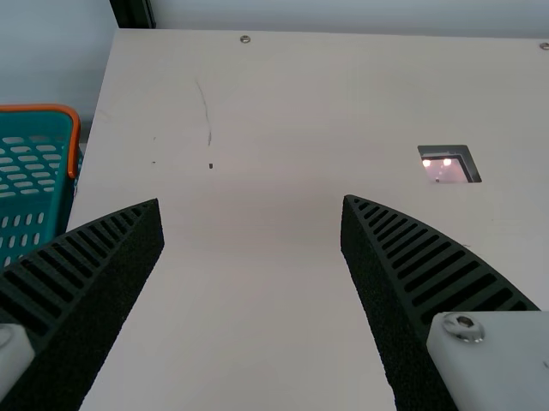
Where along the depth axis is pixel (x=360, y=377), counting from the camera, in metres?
Approx. 0.261 m.
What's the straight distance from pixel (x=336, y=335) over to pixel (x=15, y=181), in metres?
Approx. 0.497 m.
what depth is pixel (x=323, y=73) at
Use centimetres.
Approx. 41.2 cm.
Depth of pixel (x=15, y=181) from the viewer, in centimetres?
Approx. 48.3 cm.
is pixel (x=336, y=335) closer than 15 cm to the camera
No.
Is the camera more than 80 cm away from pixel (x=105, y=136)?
No.
